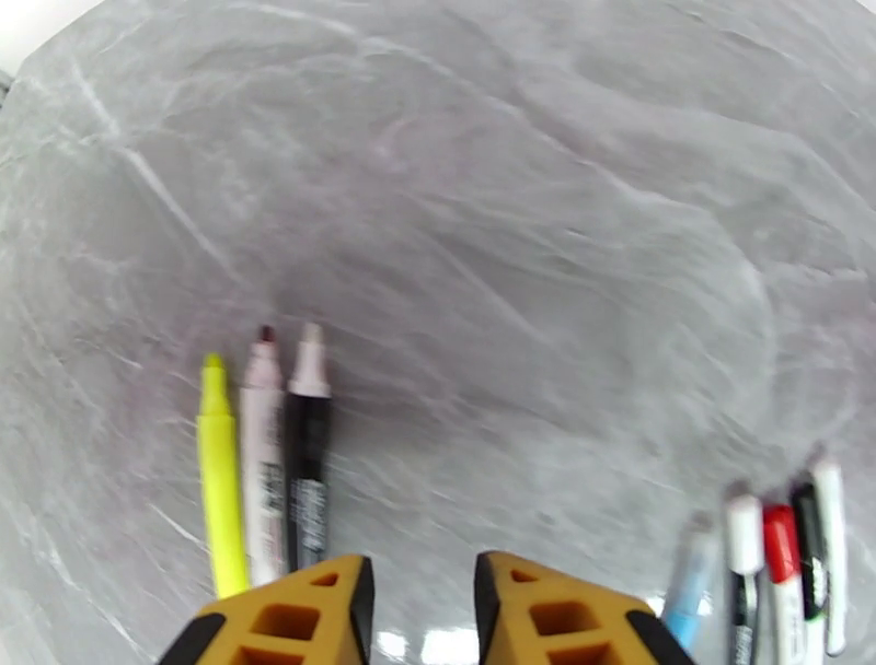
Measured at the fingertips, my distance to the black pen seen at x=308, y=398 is 9.1 cm.
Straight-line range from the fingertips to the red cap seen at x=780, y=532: 16.3 cm.
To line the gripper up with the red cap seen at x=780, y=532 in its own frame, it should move 15.2 cm right and 5.2 cm down.
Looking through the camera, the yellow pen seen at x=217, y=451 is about 16.3 cm away.
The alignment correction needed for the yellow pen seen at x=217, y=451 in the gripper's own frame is 8.5 cm left and 2.8 cm down.
